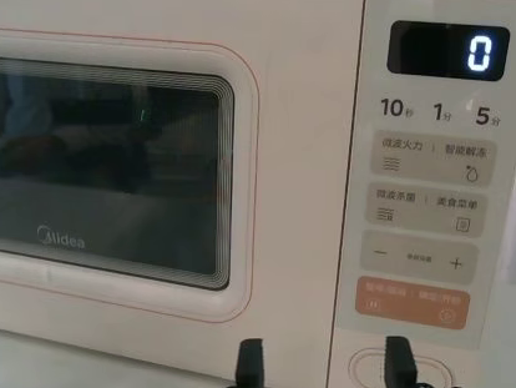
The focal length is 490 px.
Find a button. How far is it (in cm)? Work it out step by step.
Location: (464, 161)
Endpoints: (373, 151), (493, 164)
Size in pixels = sqrt((493 - 373)^2 + (164 - 151)^2) = 121 px
True size ≈ 5.8 cm
Depth = focal length * true size / size in pixels = 490 * 5.8 / 121 = 23.5 cm
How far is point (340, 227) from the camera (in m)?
0.26
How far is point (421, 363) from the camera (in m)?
0.27
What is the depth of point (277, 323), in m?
0.29
